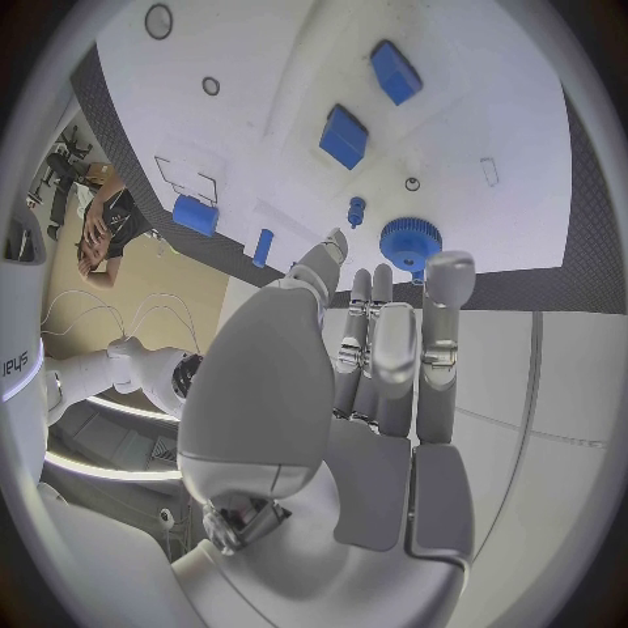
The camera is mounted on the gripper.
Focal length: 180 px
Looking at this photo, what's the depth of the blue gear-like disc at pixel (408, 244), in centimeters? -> Looks like 13.8 cm.
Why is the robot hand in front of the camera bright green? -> It isn't green; the robot hand is grey and silver.
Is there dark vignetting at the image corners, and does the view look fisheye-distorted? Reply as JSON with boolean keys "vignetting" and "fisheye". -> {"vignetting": true, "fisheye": true}
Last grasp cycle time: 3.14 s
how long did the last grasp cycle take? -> 3.14 s
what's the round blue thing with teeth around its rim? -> A blue gear
